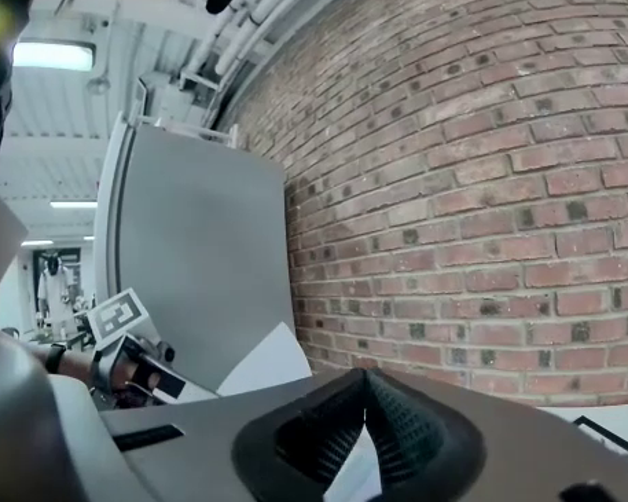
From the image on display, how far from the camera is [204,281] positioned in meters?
0.58

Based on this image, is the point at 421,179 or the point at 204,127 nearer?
the point at 421,179

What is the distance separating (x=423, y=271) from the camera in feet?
1.48

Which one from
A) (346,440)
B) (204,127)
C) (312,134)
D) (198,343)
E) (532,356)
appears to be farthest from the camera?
(204,127)

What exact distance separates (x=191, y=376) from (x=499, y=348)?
0.78m

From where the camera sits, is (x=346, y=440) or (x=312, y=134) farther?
(x=312, y=134)

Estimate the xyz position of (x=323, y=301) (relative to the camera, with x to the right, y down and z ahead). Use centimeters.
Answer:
(3.1, 18.0, 72.8)

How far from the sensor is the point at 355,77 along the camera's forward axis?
63.1 centimetres

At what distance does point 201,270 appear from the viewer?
579mm

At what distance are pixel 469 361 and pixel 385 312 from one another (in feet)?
0.82

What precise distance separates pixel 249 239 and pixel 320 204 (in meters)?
0.27

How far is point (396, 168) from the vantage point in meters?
0.51

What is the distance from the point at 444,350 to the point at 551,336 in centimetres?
24.6

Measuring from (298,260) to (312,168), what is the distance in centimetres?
35.9

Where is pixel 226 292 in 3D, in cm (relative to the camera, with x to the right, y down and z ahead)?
(-26.4, 11.9, 61.8)

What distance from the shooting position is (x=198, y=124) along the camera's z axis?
1726 millimetres

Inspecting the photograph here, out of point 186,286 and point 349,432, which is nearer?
point 349,432

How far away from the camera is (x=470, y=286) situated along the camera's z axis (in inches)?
14.29

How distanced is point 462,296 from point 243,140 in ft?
4.99

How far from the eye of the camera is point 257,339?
658 millimetres

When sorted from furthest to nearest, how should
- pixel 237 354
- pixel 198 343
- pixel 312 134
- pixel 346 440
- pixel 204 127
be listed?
1. pixel 204 127
2. pixel 312 134
3. pixel 237 354
4. pixel 198 343
5. pixel 346 440

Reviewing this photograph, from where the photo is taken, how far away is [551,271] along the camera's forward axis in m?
0.23

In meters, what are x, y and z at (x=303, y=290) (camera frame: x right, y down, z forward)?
(-0.046, 0.156, 0.822)
